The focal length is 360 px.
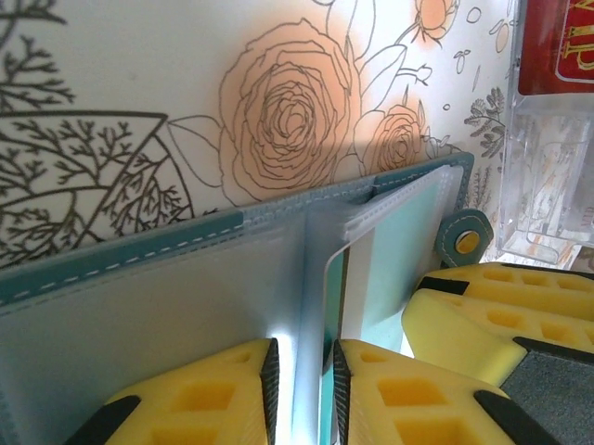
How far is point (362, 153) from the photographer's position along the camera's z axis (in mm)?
98

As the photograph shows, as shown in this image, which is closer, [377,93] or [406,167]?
[377,93]

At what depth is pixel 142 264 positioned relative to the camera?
0.064 metres

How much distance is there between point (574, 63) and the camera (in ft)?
0.429

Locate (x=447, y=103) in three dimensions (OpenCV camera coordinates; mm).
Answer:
(49, -40, 119)

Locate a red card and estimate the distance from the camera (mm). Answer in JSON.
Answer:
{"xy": [557, 47], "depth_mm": 130}

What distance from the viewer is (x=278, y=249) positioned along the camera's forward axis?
0.086 m

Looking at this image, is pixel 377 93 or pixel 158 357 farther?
pixel 377 93

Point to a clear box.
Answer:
[548, 205]

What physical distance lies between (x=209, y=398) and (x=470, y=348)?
7.0 centimetres

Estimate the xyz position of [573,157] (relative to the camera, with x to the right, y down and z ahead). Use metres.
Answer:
(0.137, -0.033, 0.180)

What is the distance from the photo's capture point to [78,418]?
0.212ft

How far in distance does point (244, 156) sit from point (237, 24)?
0.077ft

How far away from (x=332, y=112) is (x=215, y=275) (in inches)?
1.80

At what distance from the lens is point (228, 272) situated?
0.078 m

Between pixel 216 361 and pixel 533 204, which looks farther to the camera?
pixel 533 204

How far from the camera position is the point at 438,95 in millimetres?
113

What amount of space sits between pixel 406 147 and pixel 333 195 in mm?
35

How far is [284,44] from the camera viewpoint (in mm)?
69
